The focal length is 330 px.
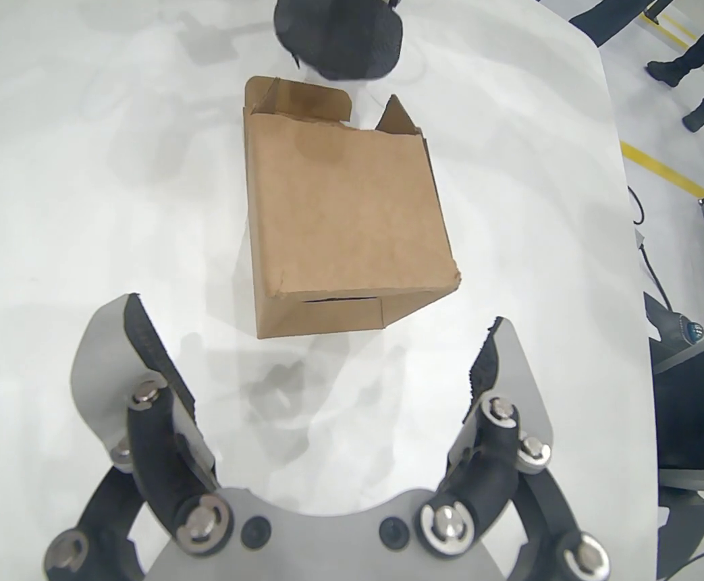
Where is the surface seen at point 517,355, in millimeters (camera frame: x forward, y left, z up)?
(106, -54, -21)

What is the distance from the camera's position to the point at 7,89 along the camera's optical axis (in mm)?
176

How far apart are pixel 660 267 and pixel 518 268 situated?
153.0 cm

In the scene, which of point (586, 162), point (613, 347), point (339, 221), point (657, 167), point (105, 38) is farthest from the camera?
point (657, 167)

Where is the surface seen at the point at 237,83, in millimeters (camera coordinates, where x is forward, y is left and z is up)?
(234, 84, 152)

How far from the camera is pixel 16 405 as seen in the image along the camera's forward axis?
5.09 inches

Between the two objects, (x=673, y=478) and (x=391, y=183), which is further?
(x=673, y=478)

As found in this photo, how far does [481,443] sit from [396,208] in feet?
0.303

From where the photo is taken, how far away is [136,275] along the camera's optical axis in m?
0.167

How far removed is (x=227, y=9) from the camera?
0.255 metres

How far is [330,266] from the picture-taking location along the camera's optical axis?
0.117 metres

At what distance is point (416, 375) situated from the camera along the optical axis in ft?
0.668

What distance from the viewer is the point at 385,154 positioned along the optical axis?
144 mm

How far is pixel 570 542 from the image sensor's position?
0.202 ft

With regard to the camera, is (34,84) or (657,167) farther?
(657,167)

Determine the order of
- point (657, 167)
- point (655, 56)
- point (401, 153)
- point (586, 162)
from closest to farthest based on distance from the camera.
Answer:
point (401, 153) < point (586, 162) < point (657, 167) < point (655, 56)

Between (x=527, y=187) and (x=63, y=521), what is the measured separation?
39.2 centimetres

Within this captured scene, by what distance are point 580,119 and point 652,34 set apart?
298.7 cm

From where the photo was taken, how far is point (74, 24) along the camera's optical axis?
0.675ft

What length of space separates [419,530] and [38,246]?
21.5 cm

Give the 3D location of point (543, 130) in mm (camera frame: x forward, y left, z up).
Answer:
(345, -198, 166)

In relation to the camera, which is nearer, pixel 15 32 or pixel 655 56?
pixel 15 32

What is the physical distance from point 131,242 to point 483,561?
20.3 cm
